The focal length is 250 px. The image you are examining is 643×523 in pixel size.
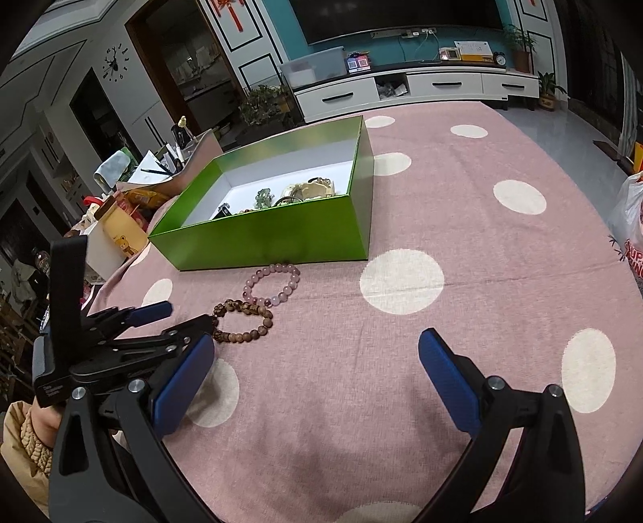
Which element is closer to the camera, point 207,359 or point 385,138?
point 207,359

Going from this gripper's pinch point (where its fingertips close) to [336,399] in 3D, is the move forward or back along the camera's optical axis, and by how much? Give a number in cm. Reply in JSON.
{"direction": "forward", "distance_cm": 2.5}

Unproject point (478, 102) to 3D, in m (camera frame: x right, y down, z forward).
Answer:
(0.383, -0.381, 0.407)

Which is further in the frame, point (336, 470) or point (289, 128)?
point (289, 128)

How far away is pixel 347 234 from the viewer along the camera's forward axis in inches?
8.11

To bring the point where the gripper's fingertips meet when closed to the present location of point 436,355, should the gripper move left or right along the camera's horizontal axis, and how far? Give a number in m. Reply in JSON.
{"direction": "right", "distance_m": 0.048}

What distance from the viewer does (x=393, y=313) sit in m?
0.184

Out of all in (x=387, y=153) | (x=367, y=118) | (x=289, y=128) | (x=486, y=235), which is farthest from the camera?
(x=289, y=128)

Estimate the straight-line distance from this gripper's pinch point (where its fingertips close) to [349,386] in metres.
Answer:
0.063

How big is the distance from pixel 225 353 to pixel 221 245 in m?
0.113

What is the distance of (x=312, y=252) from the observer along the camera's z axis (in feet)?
0.766

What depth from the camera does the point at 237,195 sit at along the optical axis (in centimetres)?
41.2

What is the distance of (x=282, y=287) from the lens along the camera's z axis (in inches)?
9.47

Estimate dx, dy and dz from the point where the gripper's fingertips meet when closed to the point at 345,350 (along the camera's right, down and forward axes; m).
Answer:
(0.020, 0.030, 0.048)

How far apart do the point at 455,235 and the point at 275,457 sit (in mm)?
243

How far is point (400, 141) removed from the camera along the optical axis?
0.366 meters

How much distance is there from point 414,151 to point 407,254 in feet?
0.681

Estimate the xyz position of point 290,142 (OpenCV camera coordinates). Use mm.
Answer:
(-43, -184, 352)

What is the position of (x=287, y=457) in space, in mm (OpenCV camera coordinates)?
(-22, 138, 133)

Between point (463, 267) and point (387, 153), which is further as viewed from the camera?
point (387, 153)

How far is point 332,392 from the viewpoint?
0.159m

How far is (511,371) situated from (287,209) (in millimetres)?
211

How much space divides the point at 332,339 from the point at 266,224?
0.113 m

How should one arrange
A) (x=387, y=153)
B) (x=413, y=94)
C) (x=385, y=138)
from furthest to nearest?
(x=413, y=94) > (x=385, y=138) > (x=387, y=153)

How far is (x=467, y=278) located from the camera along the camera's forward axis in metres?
0.179

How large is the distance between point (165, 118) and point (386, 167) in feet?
9.340

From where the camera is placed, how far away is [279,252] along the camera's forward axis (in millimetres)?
243
